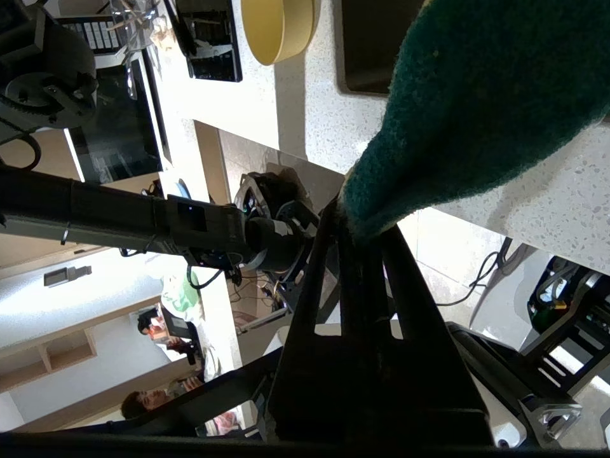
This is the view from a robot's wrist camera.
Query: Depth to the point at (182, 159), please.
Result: 53.5in
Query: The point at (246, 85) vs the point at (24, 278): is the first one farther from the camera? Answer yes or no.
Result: no
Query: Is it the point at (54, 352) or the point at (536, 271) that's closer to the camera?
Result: the point at (536, 271)
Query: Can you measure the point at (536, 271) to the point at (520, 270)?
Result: 1.8in
